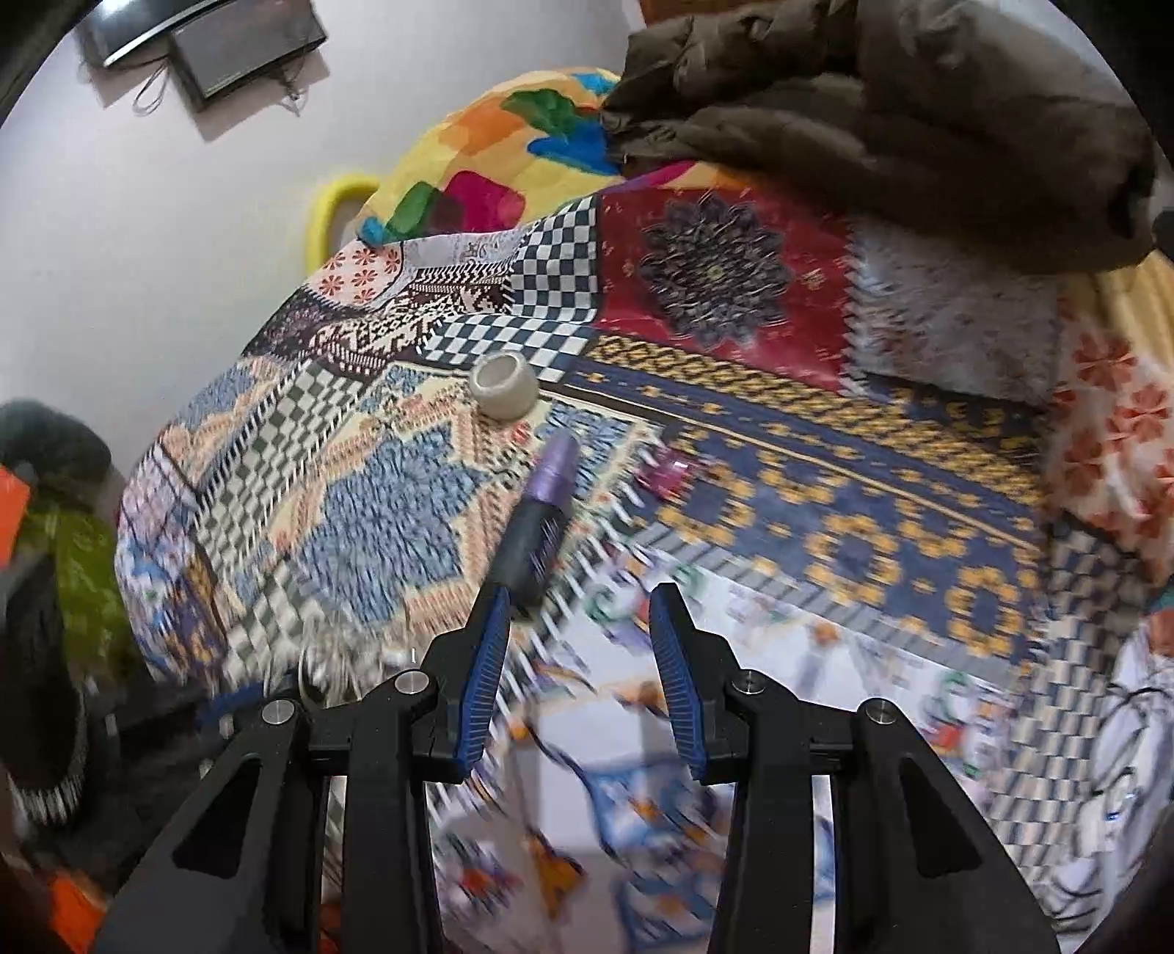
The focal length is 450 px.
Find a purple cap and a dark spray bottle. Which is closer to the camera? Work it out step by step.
Purple cap: at (552, 478), depth ~ 20.7 cm
Dark spray bottle: at (523, 558), depth ~ 18.5 cm
Comparison: 18.5 < 20.7
Closer: dark spray bottle
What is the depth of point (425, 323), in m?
0.36
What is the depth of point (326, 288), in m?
0.55
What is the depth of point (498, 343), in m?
0.30
